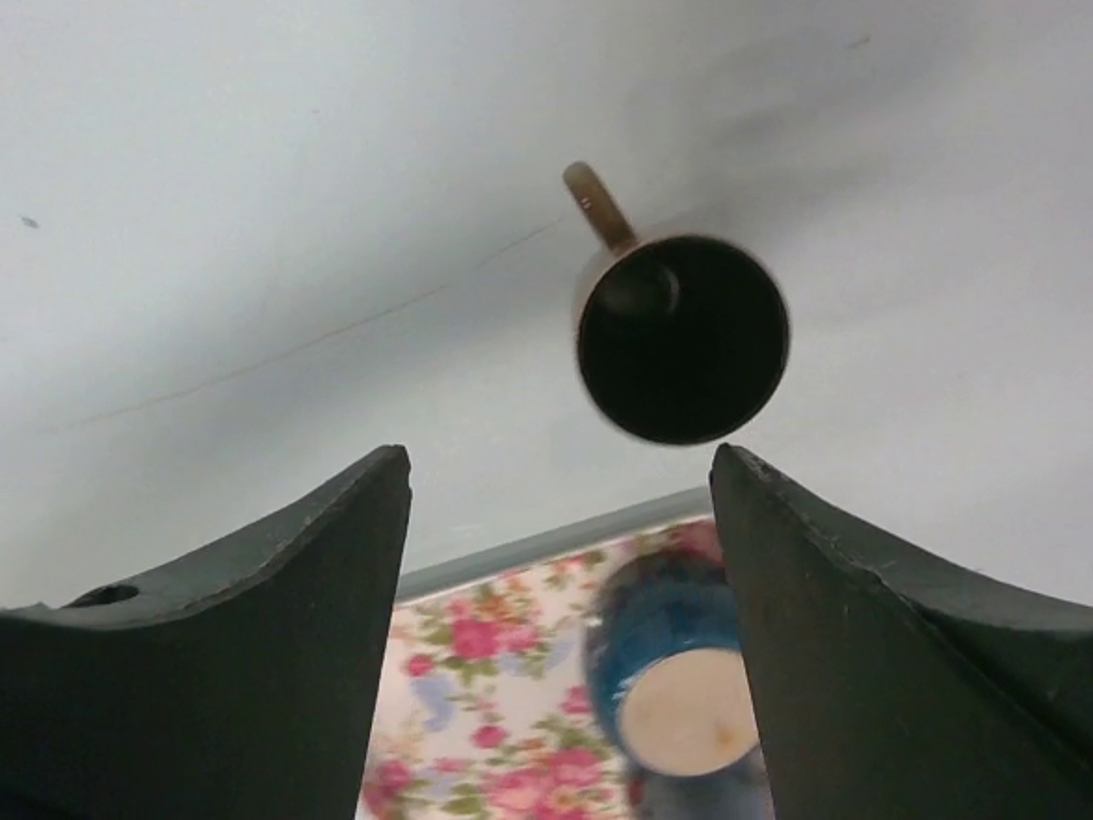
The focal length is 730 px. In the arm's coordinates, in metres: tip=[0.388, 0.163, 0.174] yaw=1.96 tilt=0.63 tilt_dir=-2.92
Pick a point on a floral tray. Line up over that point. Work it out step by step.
Floral tray: pixel (486, 735)
Going straight down, the gripper lands at: (519, 319)
Error right in the picture ≈ -0.023 m
Error up in the picture ≈ -0.208 m
Picture right, in the arm's axes = (cos(yaw), sin(yaw)) = (cos(1.96), sin(1.96)) = (-0.379, 0.925)
Picture up, in the arm's axes = (-sin(yaw), cos(yaw)) = (-0.925, -0.379)
Move = error right × picture right + error up × picture up = -0.023 × (-0.379, 0.925) + (-0.208) × (-0.925, -0.379) = (0.201, 0.058) m
New position = tip + move = (0.388, 0.163) + (0.201, 0.058) = (0.589, 0.221) m
Distance to move = √(0.201² + 0.058²) = 0.209 m
Lined up before the move (within 0.02 m)? 0.209 ≥ 0.02, so no
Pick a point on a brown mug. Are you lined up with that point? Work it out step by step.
Brown mug: pixel (679, 317)
Going straight down, the gripper lands at: (519, 319)
Error right in the picture ≈ 0.064 m
Error up in the picture ≈ 0.002 m
Picture right, in the arm's axes = (cos(yaw), sin(yaw)) = (cos(1.96), sin(1.96)) = (-0.379, 0.925)
Picture up, in the arm's axes = (-sin(yaw), cos(yaw)) = (-0.925, -0.379)
Move = error right × picture right + error up × picture up = 0.064 × (-0.379, 0.925) + 0.002 × (-0.925, -0.379) = (-0.026, 0.058) m
New position = tip + move = (0.388, 0.163) + (-0.026, 0.058) = (0.362, 0.221) m
Distance to move = √((-0.026)² + 0.058²) = 0.064 m
Lined up (within 0.02 m)? 0.064 ≥ 0.02, so no
